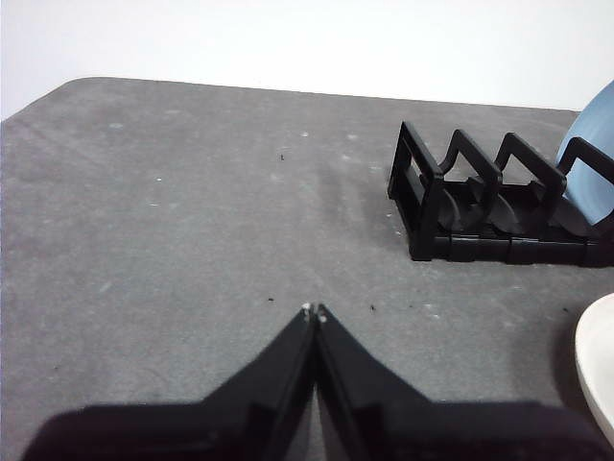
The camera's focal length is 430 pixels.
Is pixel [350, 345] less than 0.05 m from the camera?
No
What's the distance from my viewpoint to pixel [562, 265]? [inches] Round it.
15 in
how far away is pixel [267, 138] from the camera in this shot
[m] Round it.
0.56 m
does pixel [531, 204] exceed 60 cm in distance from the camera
No
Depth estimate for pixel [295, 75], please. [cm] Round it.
74 cm
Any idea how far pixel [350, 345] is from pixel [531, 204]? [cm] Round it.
40 cm
